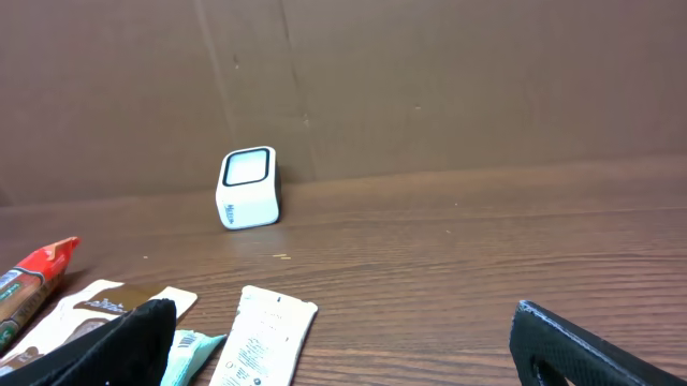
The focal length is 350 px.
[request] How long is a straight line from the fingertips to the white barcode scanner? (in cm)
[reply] 44.5 cm
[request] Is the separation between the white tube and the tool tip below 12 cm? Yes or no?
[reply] No
